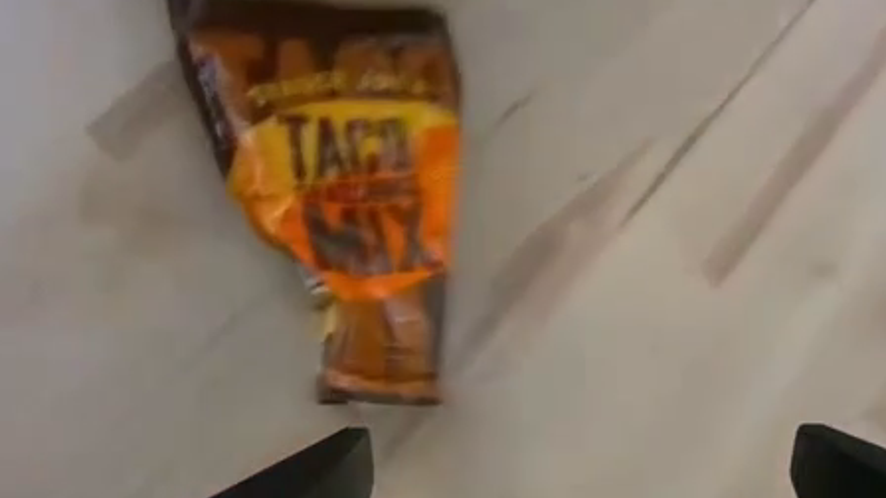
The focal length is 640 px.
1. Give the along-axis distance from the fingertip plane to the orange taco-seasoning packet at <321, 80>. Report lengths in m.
0.090
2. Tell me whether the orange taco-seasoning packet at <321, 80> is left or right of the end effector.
left
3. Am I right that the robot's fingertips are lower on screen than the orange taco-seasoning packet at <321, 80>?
yes
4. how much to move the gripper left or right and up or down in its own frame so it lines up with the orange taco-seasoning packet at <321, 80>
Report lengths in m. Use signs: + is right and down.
-0.066, -0.063
